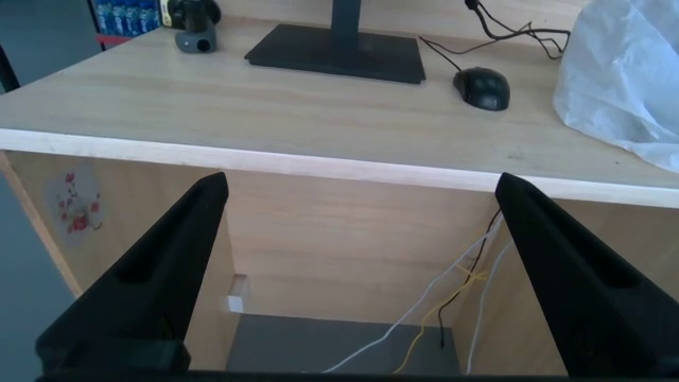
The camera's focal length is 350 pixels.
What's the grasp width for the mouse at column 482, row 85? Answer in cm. 6.3 cm
